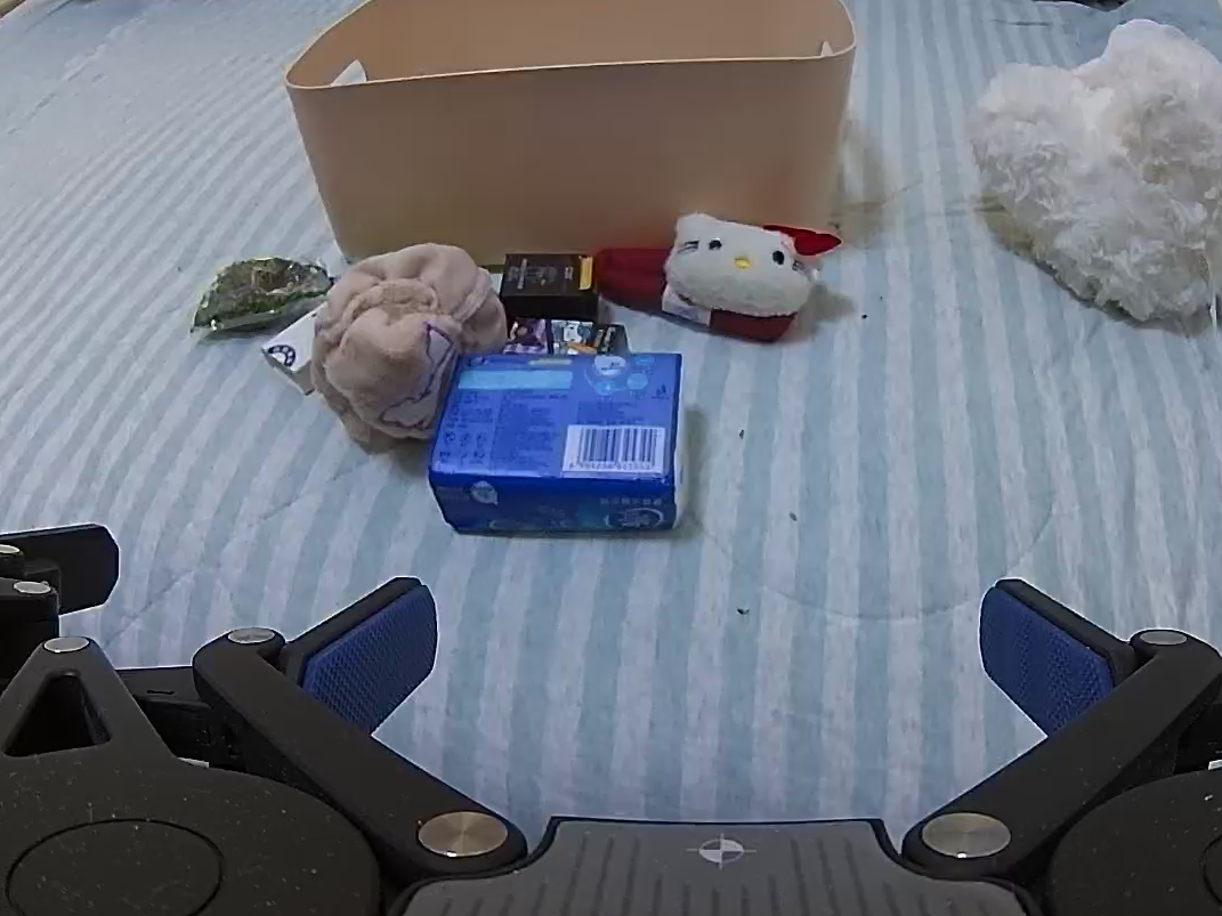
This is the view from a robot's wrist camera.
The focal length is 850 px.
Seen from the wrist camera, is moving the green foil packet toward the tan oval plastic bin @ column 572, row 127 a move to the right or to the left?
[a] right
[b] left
[a]
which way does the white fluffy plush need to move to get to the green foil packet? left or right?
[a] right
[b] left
[b]
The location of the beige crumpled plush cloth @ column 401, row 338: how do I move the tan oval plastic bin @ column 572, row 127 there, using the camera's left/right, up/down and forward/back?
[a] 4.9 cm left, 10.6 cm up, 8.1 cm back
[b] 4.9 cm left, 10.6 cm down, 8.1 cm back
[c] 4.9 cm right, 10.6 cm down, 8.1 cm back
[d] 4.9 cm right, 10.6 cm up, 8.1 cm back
[b]
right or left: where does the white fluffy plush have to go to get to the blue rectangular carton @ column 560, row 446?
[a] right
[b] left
[b]
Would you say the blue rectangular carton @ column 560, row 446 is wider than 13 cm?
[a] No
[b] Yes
[a]
